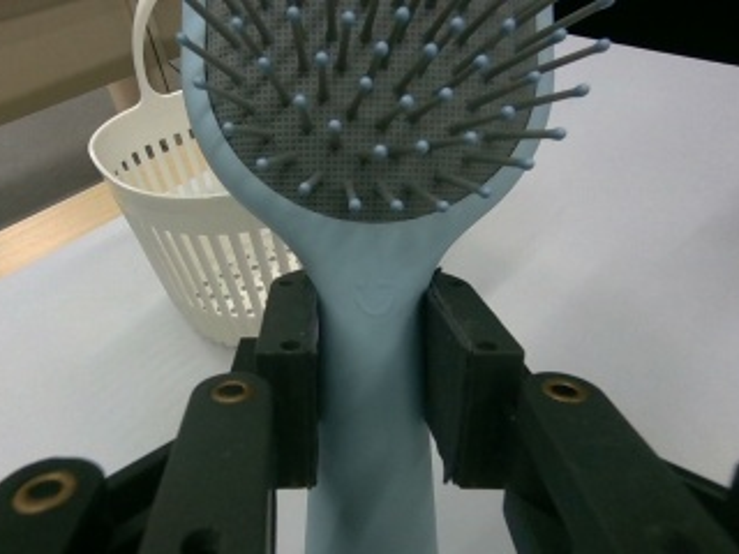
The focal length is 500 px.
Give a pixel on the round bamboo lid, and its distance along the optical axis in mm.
I can't spot any round bamboo lid.
